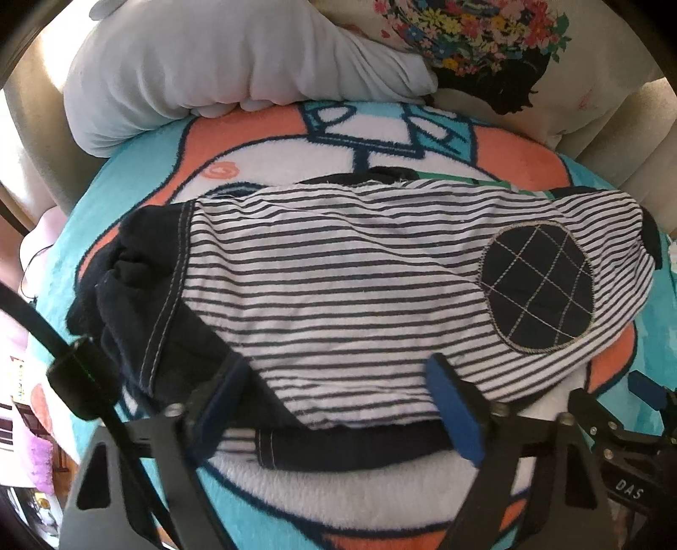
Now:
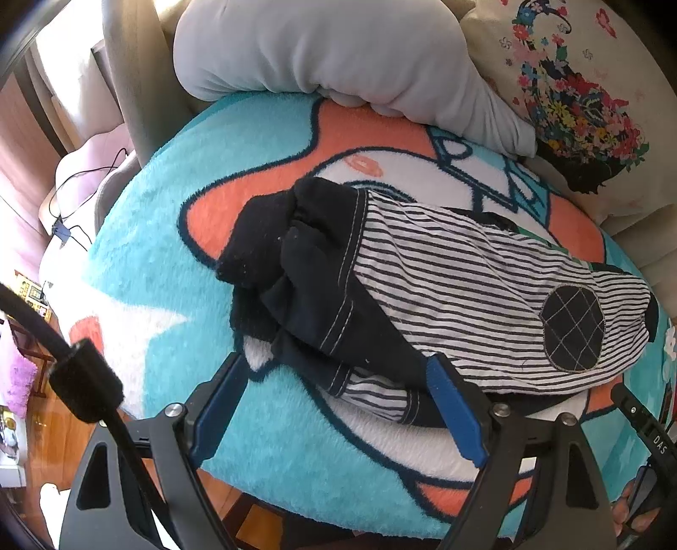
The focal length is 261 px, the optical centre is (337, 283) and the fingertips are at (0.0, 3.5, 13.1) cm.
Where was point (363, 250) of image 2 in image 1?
[191, 270]
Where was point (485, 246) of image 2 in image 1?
[357, 211]
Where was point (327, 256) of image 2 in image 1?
[147, 290]
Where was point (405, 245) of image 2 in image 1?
[238, 247]
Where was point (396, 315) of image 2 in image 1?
[234, 339]
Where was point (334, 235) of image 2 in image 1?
[158, 264]
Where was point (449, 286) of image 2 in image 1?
[306, 281]
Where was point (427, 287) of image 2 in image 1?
[272, 292]
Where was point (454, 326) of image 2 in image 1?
[318, 335]
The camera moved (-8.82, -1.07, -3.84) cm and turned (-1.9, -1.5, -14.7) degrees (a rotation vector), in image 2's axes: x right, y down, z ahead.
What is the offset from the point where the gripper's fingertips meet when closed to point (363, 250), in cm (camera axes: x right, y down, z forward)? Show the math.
Match in image 1: (191, 270)
Lens distortion: too large to triangulate
Depth ≈ 16.3 cm
Right of the camera = (x - centre x) · depth / focal length = (363 - 337) · 16.3 / 261 = 1.6 cm
Down from the camera = (y - centre y) · depth / focal length = (250 - 283) · 16.3 / 261 = -2.1 cm
Offset = (right, down, depth) - fingertips = (1.6, -2.1, 16.3) - (0.0, 3.5, 13.1) = (1.6, -5.6, 3.2) cm
Would the fingertips close on that exact spot? no
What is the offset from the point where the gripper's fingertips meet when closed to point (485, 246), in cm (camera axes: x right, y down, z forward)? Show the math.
Match in image 1: (357, 211)
Lens distortion: too large to triangulate
Depth ≈ 17.5 cm
Right of the camera ≈ 11.3 cm
Down from the camera ≈ -2.9 cm
Offset = (right, down, depth) - fingertips = (11.3, -2.9, 17.5) - (0.0, 3.5, 13.1) = (11.3, -6.4, 4.4) cm
Would the fingertips close on that exact spot? no
